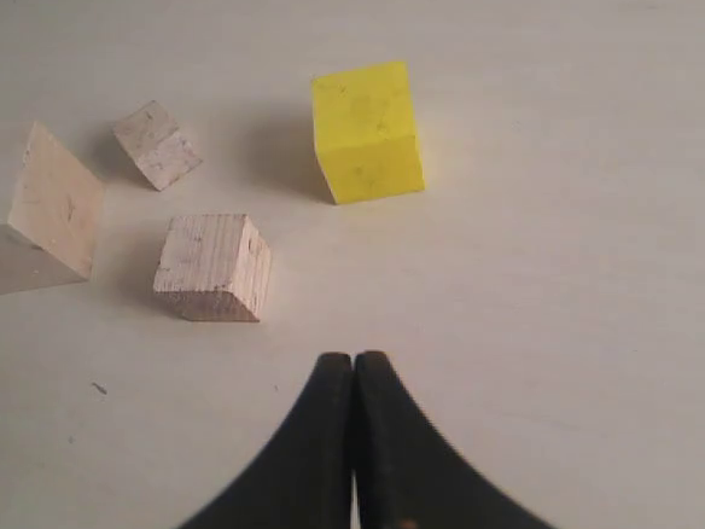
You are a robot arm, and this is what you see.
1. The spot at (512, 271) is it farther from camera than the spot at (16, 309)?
no
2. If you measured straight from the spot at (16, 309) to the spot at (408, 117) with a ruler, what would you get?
30.2 cm
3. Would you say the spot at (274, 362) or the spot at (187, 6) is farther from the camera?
the spot at (187, 6)
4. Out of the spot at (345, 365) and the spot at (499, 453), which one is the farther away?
the spot at (499, 453)
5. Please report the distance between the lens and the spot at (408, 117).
34.6 cm
